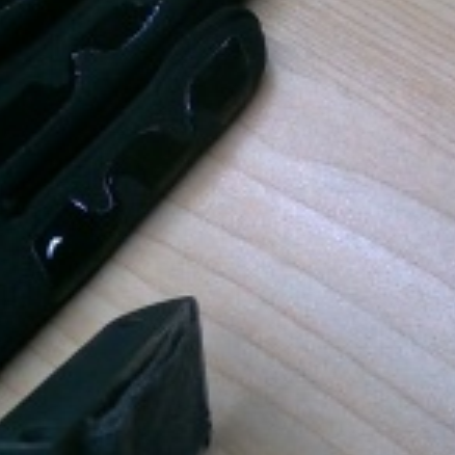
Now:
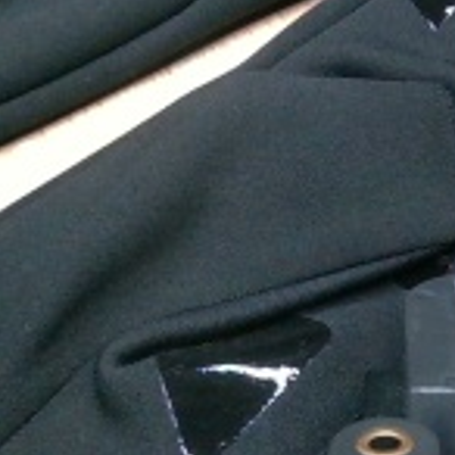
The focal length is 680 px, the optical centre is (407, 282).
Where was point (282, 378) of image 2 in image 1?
out of view
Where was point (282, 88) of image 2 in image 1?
out of view
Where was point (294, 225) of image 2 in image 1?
out of view
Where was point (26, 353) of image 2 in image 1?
out of view
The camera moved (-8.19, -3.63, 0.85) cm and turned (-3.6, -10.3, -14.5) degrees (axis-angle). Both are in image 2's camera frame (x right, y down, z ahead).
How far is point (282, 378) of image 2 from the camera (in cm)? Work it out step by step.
Same point in image 1: out of view, so can't triangulate
Depth ≈ 10.6 cm
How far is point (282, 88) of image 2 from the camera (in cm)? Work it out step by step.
Same point in image 1: out of view, so can't triangulate
Depth ≈ 13.6 cm
